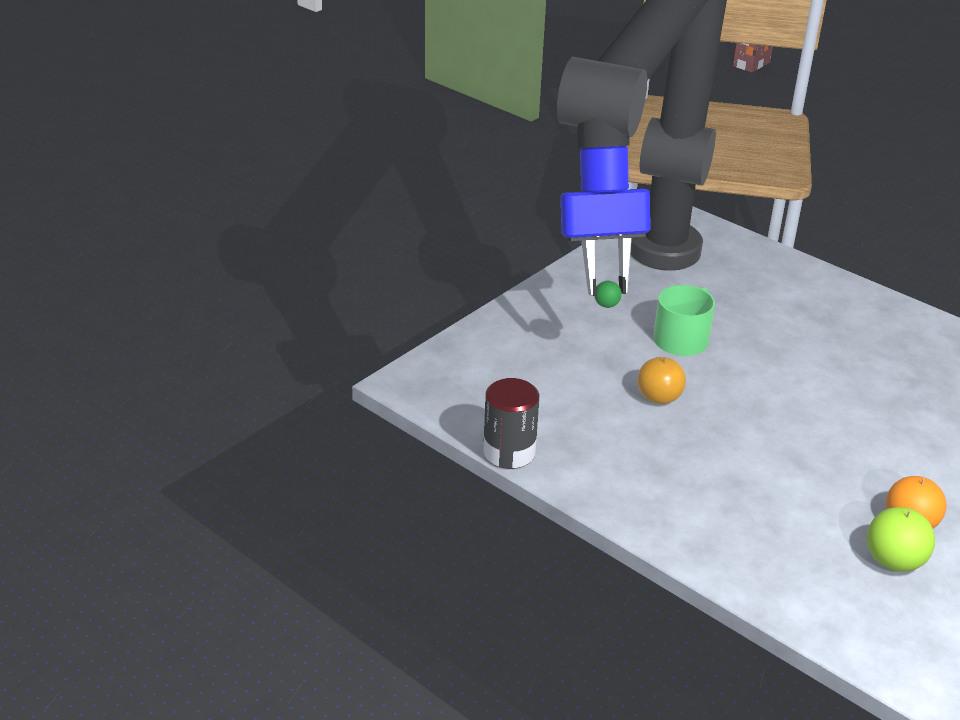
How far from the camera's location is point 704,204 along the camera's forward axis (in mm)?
3804

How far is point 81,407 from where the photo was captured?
297.4 centimetres

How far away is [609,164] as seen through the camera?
187.0 cm

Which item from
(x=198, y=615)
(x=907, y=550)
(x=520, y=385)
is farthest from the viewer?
(x=198, y=615)

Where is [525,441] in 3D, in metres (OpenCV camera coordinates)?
(0.063, 0.112, 1.826)

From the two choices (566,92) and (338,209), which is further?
(338,209)

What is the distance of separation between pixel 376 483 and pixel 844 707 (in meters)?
1.037

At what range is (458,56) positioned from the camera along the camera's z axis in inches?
168.62

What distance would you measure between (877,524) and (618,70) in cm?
70.7

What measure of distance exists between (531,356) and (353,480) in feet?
2.799

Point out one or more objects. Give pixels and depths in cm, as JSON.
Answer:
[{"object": "can", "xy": [510, 423], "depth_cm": 180.0}, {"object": "ball", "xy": [608, 294], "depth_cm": 191.5}]

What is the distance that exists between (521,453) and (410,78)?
111.25 inches

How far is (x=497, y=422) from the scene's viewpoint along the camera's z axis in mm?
1806

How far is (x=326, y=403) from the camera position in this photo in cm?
301.2

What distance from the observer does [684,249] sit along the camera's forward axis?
89.59 inches

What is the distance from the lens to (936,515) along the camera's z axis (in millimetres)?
1734

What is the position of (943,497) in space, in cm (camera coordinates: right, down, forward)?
(61.0, 18.1, 174.5)

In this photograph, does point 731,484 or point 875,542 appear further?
point 731,484
